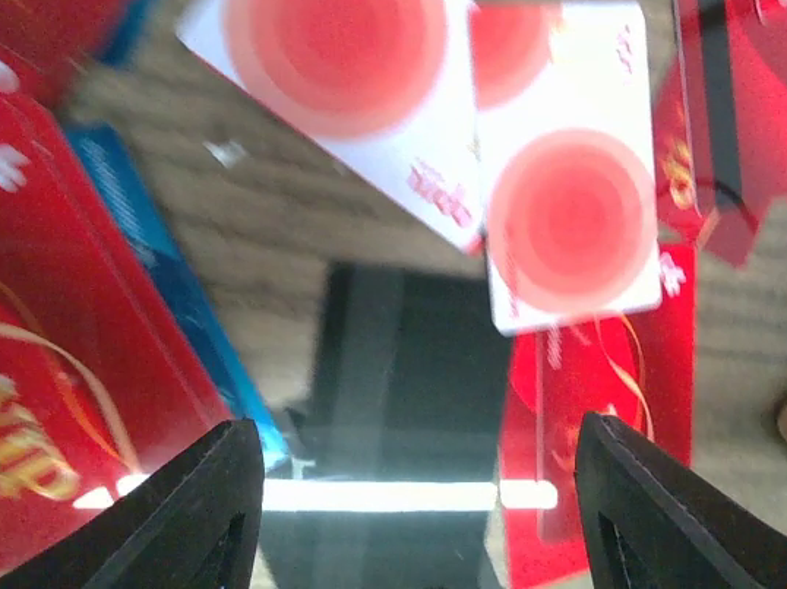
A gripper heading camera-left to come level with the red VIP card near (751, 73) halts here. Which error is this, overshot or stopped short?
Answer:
overshot
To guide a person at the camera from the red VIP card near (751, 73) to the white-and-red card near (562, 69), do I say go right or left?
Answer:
left
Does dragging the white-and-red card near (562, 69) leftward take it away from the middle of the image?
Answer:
no
